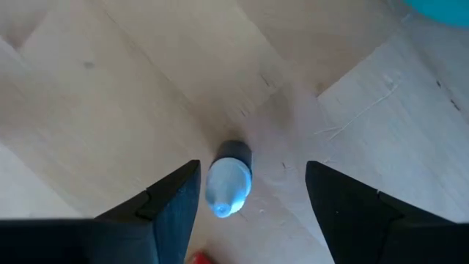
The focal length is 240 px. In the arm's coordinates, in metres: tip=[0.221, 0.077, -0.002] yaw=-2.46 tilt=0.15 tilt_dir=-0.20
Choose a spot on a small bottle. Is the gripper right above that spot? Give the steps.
Small bottle: at (230, 172)
Where the gripper would land: (256, 170)
Error right in the picture ≈ -0.010 m
Error up in the picture ≈ 0.007 m
Picture right, in the arm's axes = (cos(yaw), sin(yaw)) = (cos(-2.46), sin(-2.46)) = (-0.777, -0.630)
Picture up, in the arm's axes = (-sin(yaw), cos(yaw)) = (0.630, -0.777)
Move = error right · picture right + error up · picture up = -0.010 · (-0.777, -0.630) + 0.007 · (0.630, -0.777) = (0.012, 0.001) m
New position = tip + move = (0.221, 0.077) + (0.012, 0.001) = (0.233, 0.078) m
Distance to move = √(0.012² + 0.001²) = 0.012 m
Lined up (within 0.02 m)? 0.012 < 0.02, so yes
